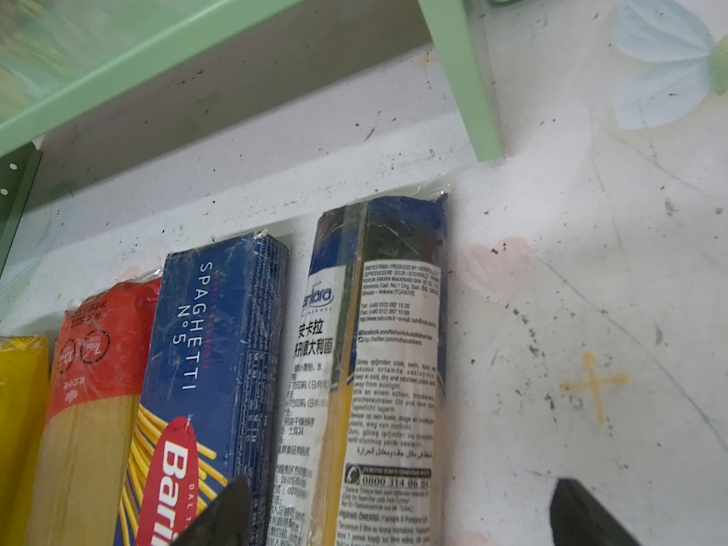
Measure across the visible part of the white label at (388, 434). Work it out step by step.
True size ~ 3.5 cm
Edges: (348, 432), (433, 438)
Size in the image = sqrt((433 - 348)**2 + (438 - 432)**2) = 85 px
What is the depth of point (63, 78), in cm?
14.8
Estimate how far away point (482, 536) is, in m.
0.16
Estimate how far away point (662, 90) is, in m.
0.19
